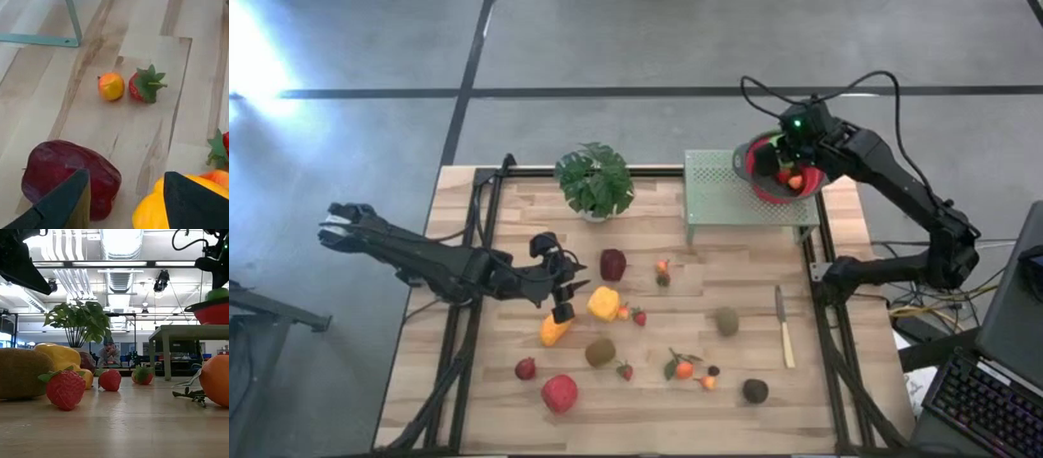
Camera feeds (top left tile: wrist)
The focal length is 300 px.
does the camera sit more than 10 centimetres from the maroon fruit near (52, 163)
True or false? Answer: True
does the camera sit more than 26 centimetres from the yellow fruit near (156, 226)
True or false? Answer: False
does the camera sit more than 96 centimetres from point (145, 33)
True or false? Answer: False
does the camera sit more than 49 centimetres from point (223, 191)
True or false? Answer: False
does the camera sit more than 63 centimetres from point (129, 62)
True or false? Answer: False
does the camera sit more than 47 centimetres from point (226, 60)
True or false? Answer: False
